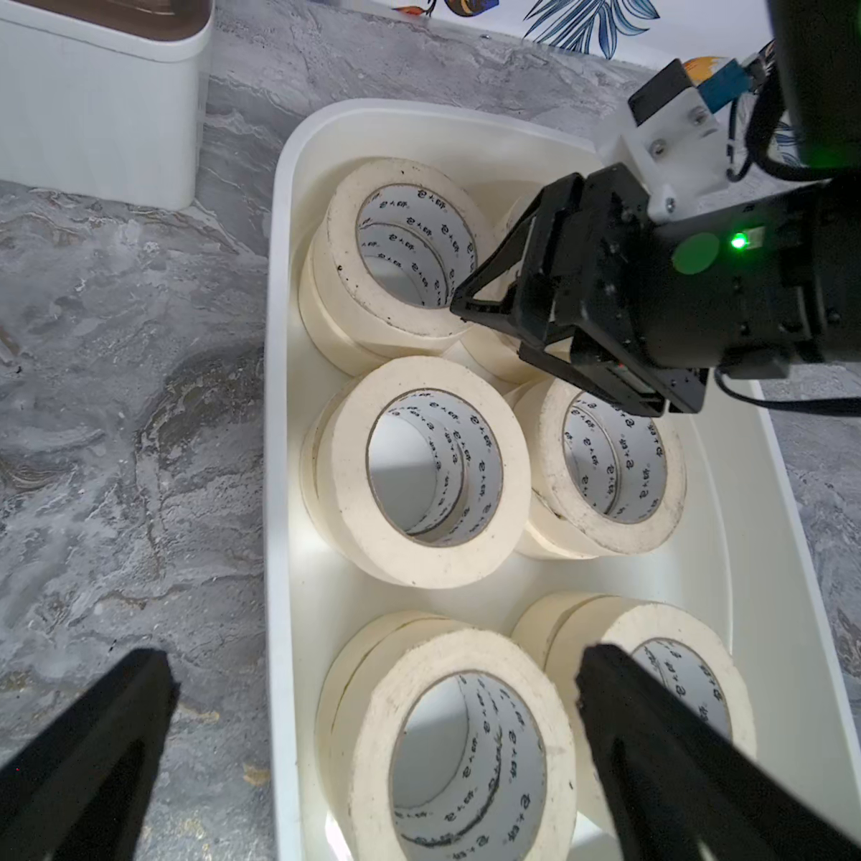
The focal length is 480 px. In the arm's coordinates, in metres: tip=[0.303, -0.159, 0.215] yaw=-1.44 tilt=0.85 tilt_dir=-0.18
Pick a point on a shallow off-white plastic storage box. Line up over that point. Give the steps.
Shallow off-white plastic storage box: at (54, 94)
Going straight down, the gripper lands at: (286, 629)
Gap right in the picture ≈ -0.123 m
Gap up in the picture ≈ 0.225 m
Picture right, in the arm's axes = (cos(yaw), sin(yaw)) = (cos(-1.44), sin(-1.44)) = (0.130, -0.991)
Picture up, in the arm's axes = (-sin(yaw), cos(yaw)) = (0.991, 0.130)
Move = gap right × picture right + gap up × picture up = -0.123 × (0.130, -0.991) + 0.225 × (0.991, 0.130) = (0.207, 0.151) m
Goal = tip + move = (0.303, -0.159) + (0.207, 0.151) = (0.510, -0.008) m
Distance to move = √(0.207² + 0.151²) = 0.256 m
Already lined up (within 0.02 m)? 0.256 ≥ 0.02, so no
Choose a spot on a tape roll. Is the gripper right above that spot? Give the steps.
Tape roll: at (480, 791)
Going straight down, the gripper lands at: (286, 629)
Gap right in the picture ≈ 0.118 m
Gap up in the picture ≈ -0.083 m
Picture right, in the arm's axes = (cos(yaw), sin(yaw)) = (cos(-1.44), sin(-1.44)) = (0.130, -0.991)
Picture up, in the arm's axes = (-sin(yaw), cos(yaw)) = (0.991, 0.130)
Move = gap right × picture right + gap up × picture up = 0.118 × (0.130, -0.991) + (-0.083) × (0.991, 0.130) = (-0.067, -0.128) m
Goal = tip + move = (0.303, -0.159) + (-0.067, -0.128) = (0.236, -0.287) m
Distance to move = √((-0.067)² + (-0.128)²) = 0.144 m
Lined up (within 0.02 m)? 0.144 ≥ 0.02, so no
